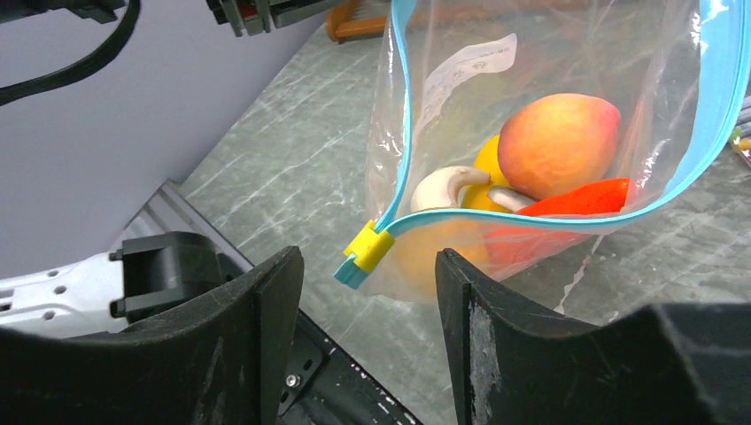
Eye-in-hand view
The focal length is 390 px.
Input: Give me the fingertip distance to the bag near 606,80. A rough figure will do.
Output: 363 mm
